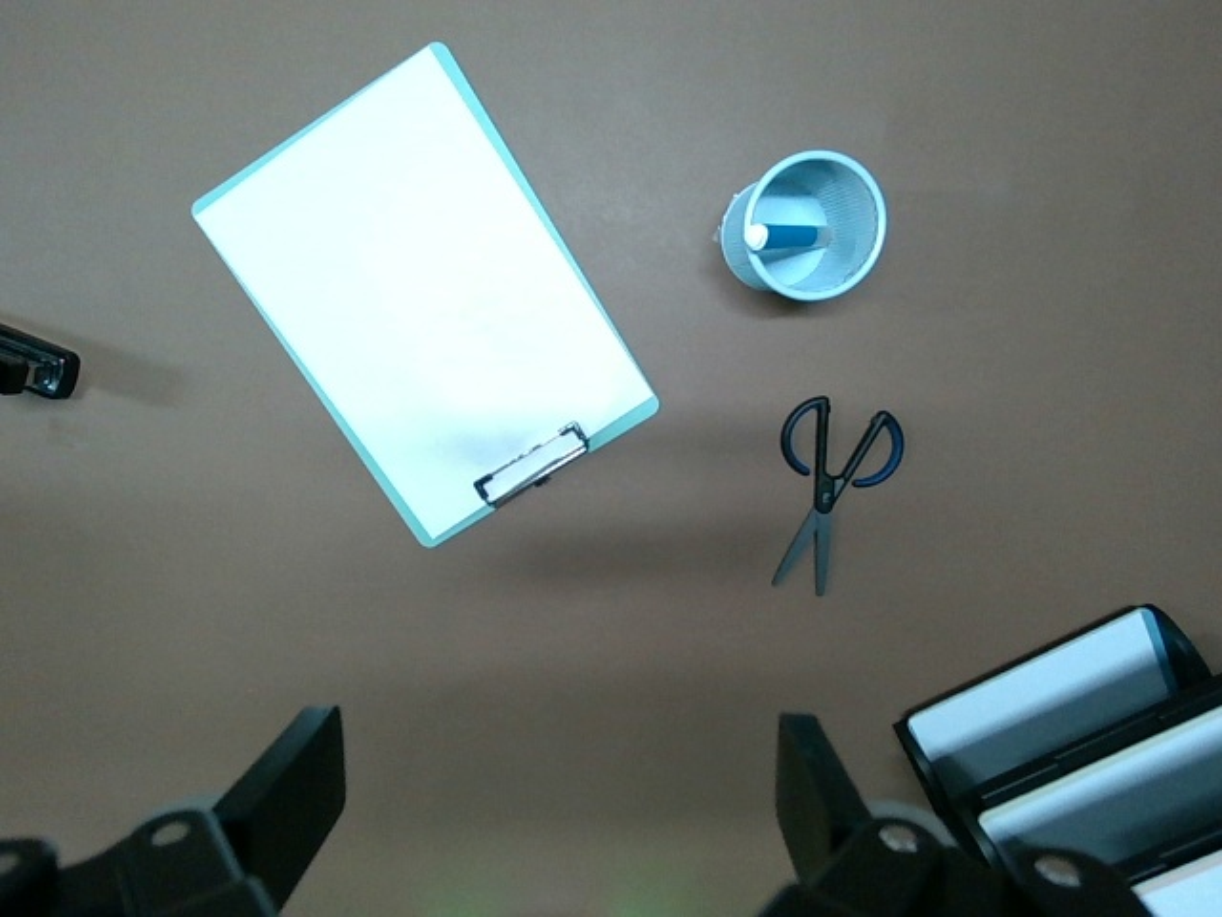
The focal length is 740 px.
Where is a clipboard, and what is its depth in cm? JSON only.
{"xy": [392, 243], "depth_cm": 54.6}
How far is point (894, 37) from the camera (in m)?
0.527
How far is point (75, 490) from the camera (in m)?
0.579
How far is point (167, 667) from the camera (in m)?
0.612
